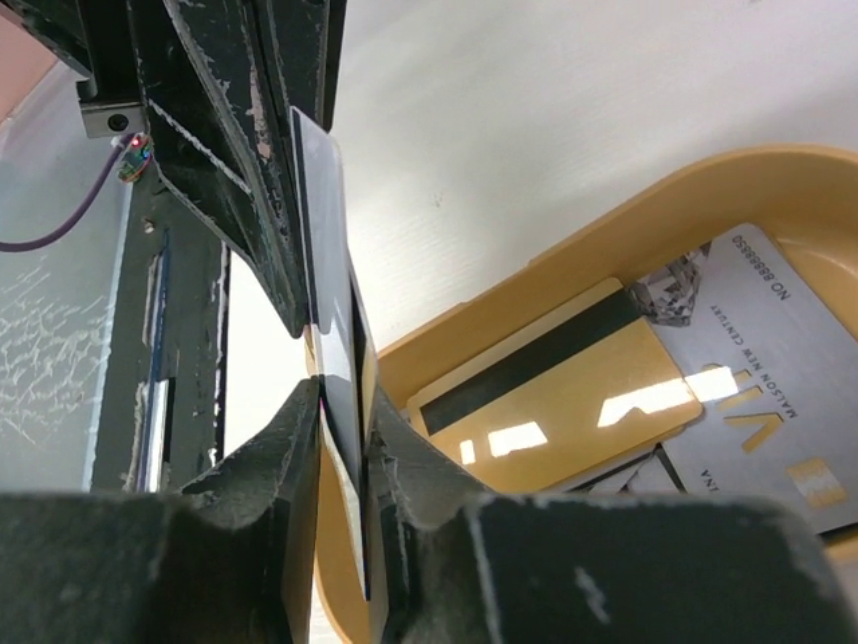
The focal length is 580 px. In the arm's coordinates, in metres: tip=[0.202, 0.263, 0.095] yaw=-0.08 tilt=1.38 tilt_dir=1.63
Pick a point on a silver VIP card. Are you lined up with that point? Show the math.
Silver VIP card: pixel (799, 439)
Where the gripper would land if lowered straight down: (483, 454)
Gap right in the image ~ 0.094 m
Gap up in the image ~ -0.013 m (measured in the arm's xy plane; from this camera angle, the point appears above the landing spot)
Image right, in the arm's axes = (cos(yaw), sin(yaw)) = (cos(-0.08), sin(-0.08)) = (0.997, -0.080)
Image up, in the arm's axes = (-sin(yaw), cos(yaw)) = (0.080, 0.997)
Move = gap right * image right + gap up * image up = 0.094 * (0.997, -0.080) + (-0.013) * (0.080, 0.997) = (0.093, -0.020) m
Goal = tip + move = (0.202, 0.263) + (0.093, -0.020) = (0.295, 0.243) m
Length of the move = sqrt(0.093**2 + (-0.020)**2) = 0.095 m
Lined up (within 0.02 m)? 0.095 >= 0.02, so no
